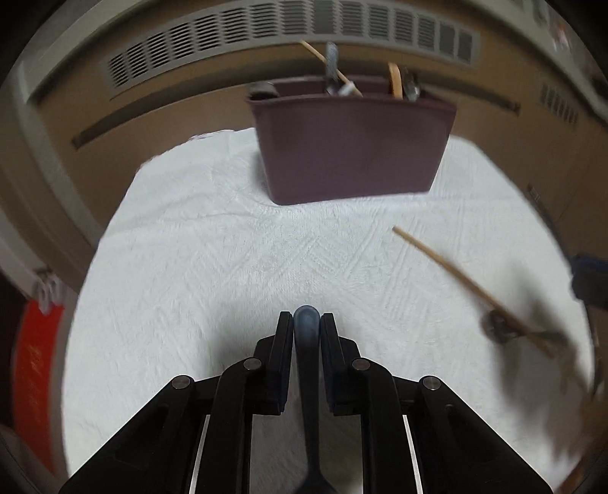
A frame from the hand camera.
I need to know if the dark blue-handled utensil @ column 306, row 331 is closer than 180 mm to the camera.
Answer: yes
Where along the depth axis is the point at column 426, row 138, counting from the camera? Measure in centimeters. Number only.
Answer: 17.0
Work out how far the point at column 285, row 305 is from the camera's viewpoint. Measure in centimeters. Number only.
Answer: 15.7
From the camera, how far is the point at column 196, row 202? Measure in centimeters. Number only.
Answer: 22.9
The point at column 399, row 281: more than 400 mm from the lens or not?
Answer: no
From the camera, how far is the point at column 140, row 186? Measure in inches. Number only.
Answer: 10.4
